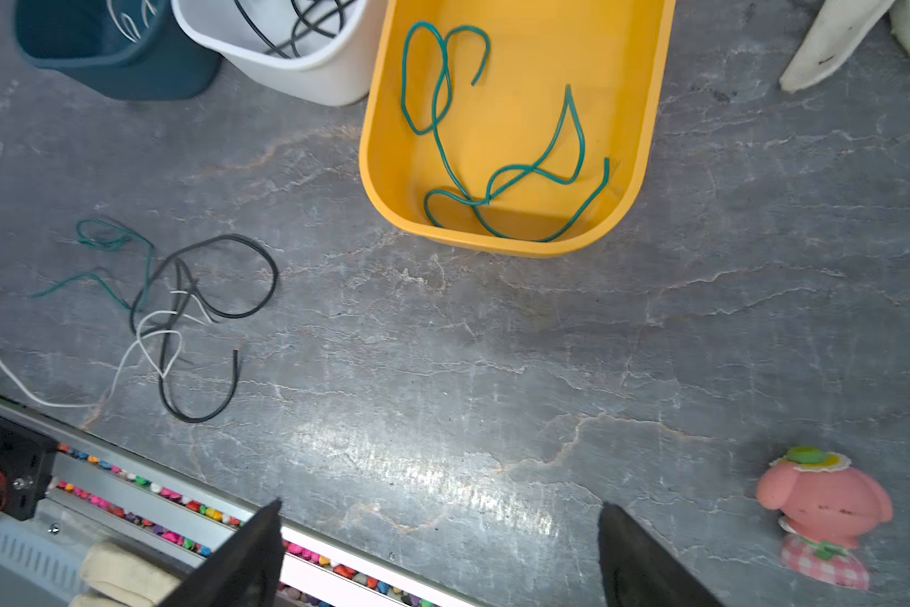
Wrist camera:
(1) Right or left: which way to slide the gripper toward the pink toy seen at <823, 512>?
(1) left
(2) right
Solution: 2
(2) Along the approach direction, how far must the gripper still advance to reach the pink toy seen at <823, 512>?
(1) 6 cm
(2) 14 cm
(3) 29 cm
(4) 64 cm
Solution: 1
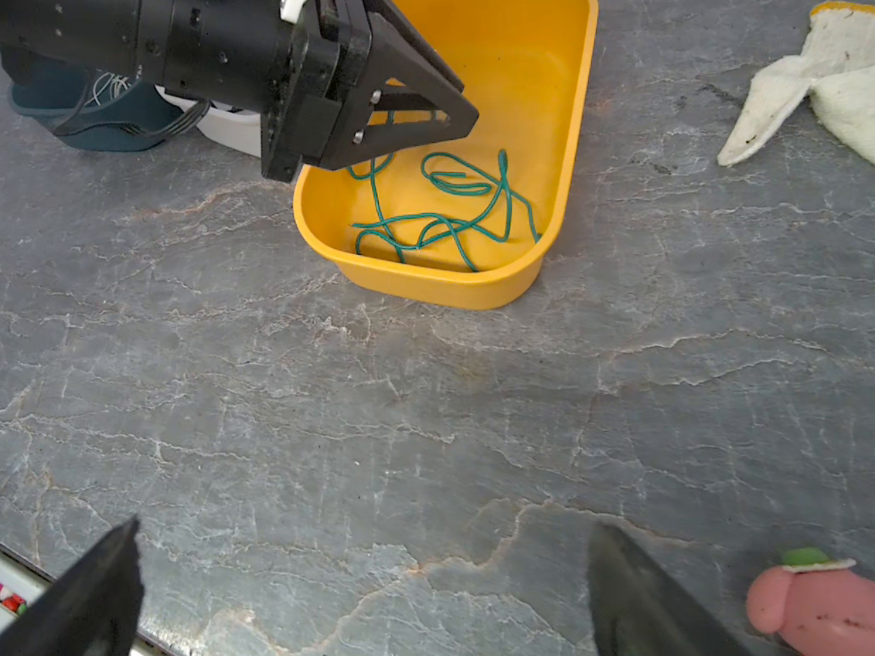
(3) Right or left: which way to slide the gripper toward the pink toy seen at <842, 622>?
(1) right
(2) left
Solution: 1
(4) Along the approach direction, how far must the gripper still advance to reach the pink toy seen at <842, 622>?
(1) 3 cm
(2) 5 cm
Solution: 2
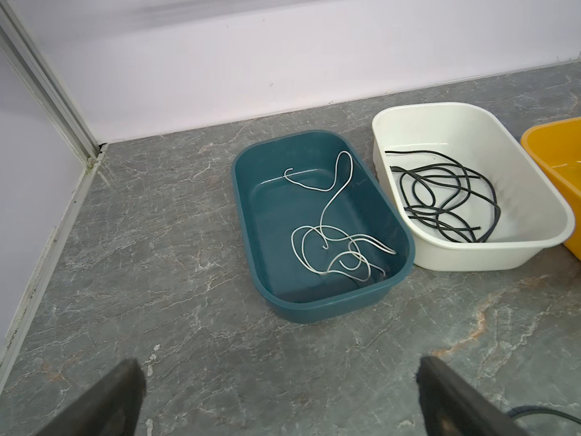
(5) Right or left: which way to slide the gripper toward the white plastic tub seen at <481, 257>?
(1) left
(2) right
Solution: 2
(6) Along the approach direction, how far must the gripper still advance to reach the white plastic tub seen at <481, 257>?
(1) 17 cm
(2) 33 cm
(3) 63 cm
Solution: 1
